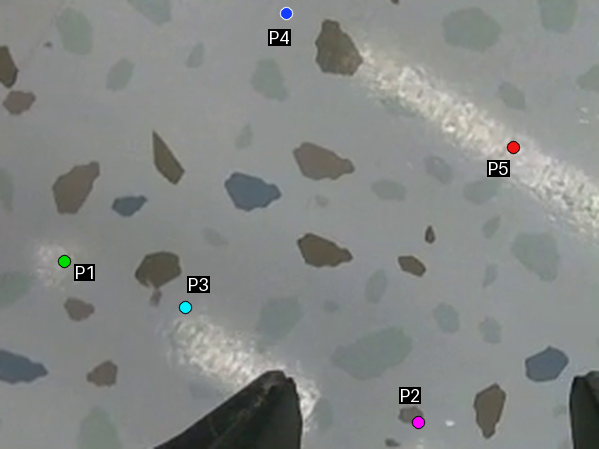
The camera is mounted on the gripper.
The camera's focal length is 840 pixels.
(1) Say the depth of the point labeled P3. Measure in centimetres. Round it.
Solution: 30
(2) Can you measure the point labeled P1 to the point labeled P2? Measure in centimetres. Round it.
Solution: 14
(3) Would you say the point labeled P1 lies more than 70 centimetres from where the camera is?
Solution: No
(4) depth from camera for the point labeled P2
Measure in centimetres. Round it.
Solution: 29
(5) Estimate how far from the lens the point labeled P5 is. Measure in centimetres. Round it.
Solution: 29
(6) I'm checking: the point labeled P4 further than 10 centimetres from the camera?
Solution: Yes
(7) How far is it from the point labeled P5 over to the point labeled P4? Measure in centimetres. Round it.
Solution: 9
